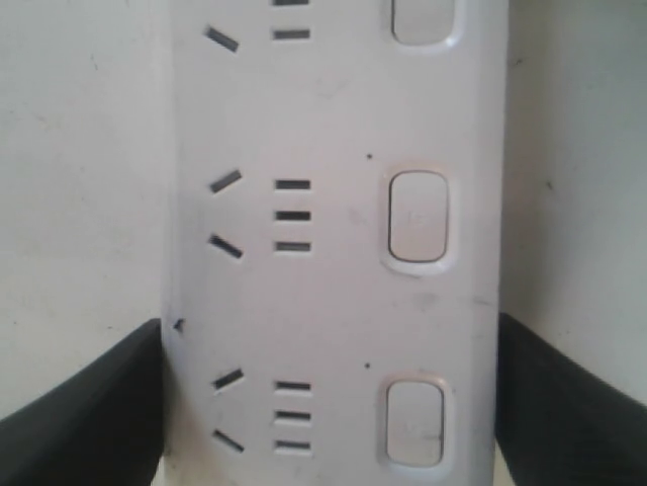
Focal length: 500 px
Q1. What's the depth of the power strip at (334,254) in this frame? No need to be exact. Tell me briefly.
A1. Roughly 0.10 metres.

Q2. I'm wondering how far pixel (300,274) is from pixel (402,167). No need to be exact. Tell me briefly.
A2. Straight line: 0.03 metres.

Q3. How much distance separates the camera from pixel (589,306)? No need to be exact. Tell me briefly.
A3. Roughly 0.12 metres from the viewpoint.

